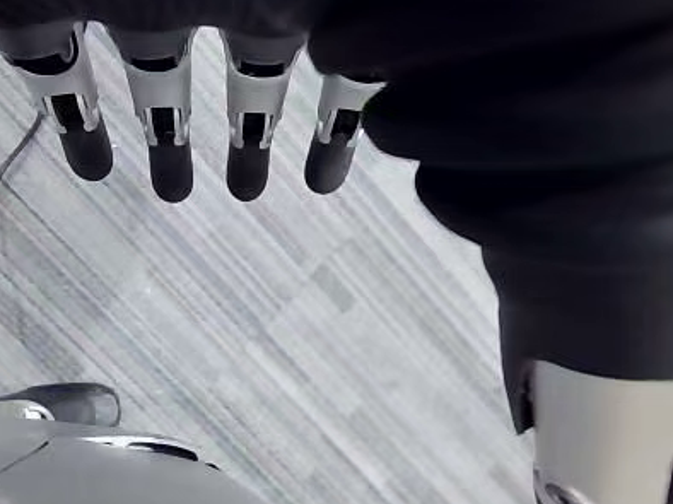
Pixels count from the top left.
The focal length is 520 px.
Query: Roughly how much farther back than the surface at (0, 474) is the surface at (443, 265)?
[A] 57.4 cm
[B] 39.7 cm
Result: A
Query: hey which is further back, the surface at (535, 409) or the surface at (168, 260)
[A] the surface at (168, 260)
[B] the surface at (535, 409)
Result: A
Query: The surface at (31, 477) and the surface at (110, 304): which one is nearer to the camera?
[A] the surface at (110, 304)
[B] the surface at (31, 477)
Result: B
Query: For this image, determine the depth of the surface at (451, 226).
[A] 3.7 cm
[B] 7.9 cm
Result: B
Query: Not the pixel distance, the real one: how far is the surface at (31, 477) from the surface at (443, 265)?
[A] 15.0 cm
[B] 7.4 cm
[C] 30.6 cm
[D] 62.3 cm
Result: D
